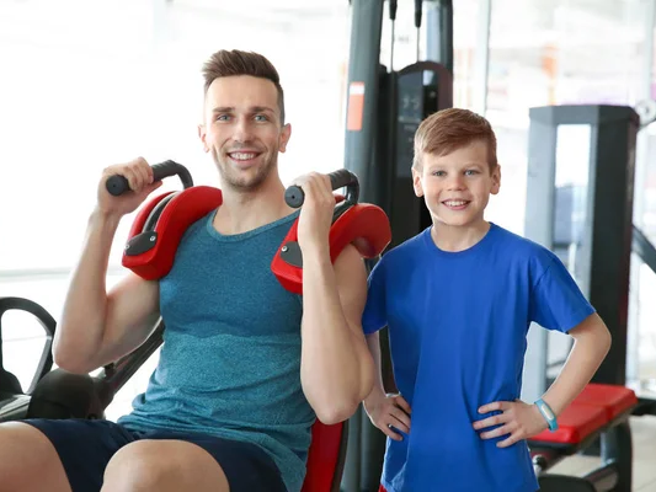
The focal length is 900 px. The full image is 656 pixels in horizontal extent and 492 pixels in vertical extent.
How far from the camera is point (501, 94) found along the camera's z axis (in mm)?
5541

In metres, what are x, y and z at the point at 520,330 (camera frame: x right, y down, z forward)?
(0.33, 0.15, 1.57)

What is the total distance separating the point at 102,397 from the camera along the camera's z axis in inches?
75.8

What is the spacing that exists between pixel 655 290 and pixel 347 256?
18.3 feet

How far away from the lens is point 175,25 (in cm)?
536

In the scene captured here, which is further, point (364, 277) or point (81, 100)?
point (81, 100)

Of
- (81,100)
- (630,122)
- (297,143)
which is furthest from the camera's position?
(297,143)

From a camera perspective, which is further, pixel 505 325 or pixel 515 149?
pixel 515 149

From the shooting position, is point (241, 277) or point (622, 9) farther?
point (622, 9)

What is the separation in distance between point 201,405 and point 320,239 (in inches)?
15.0

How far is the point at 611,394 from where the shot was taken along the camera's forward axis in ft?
10.1

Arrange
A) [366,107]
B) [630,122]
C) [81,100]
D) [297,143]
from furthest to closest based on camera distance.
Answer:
[297,143], [81,100], [630,122], [366,107]

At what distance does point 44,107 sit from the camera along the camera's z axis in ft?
15.3

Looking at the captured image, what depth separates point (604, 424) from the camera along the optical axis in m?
2.82

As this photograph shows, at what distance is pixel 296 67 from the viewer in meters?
6.23

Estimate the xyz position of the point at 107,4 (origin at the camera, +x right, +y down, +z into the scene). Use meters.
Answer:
(-1.25, -1.38, 5.12)

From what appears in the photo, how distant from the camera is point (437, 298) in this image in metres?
1.59

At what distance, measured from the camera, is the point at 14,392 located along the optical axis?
6.94ft

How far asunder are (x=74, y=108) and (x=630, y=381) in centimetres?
360

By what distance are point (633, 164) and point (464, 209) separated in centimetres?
243

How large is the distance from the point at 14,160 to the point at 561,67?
336 centimetres

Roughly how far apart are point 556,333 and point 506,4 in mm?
2430

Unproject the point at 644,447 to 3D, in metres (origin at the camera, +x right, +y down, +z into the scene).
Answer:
(1.41, 0.89, 4.02)
